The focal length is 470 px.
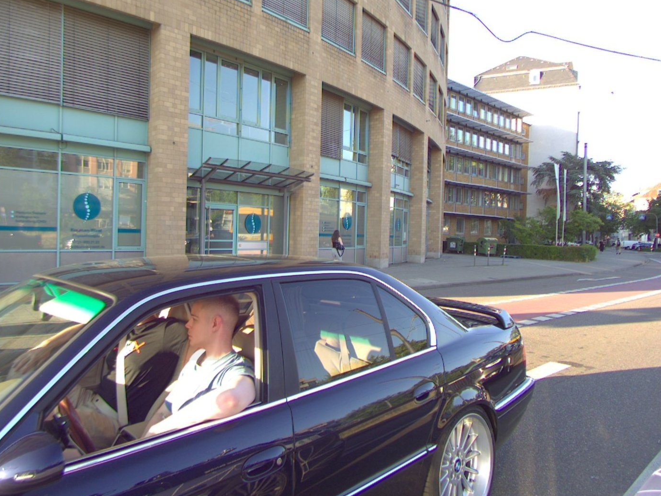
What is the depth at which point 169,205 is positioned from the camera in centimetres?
1266

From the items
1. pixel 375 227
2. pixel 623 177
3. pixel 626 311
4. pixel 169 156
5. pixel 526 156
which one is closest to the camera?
pixel 626 311

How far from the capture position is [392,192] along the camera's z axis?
23.6m

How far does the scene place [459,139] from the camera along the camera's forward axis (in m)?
50.3

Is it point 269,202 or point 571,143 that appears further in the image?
point 571,143

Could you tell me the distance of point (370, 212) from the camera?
69.9 feet

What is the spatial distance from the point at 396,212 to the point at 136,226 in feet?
53.9

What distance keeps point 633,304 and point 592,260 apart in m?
25.8

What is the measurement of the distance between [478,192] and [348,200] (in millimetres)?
36957

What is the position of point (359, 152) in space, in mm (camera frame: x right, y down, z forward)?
(1225, -4055, 20843)

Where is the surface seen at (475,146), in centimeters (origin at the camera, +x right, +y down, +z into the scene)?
(1543, -1055, 5233)

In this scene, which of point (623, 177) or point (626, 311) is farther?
point (623, 177)

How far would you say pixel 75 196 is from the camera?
11638 mm

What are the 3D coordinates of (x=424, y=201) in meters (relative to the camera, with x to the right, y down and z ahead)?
(4.95, -2.39, 25.86)

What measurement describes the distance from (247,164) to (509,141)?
50.2 meters

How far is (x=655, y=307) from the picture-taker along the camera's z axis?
11.9 metres

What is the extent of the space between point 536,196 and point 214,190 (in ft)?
186

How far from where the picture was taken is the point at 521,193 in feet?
199

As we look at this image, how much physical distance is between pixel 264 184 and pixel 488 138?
49.1 m

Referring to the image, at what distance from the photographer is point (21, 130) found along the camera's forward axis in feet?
34.6

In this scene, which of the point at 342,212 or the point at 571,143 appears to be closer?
the point at 342,212

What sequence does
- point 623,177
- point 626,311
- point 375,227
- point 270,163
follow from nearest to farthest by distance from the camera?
1. point 626,311
2. point 270,163
3. point 375,227
4. point 623,177

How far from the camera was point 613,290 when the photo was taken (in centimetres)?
1615
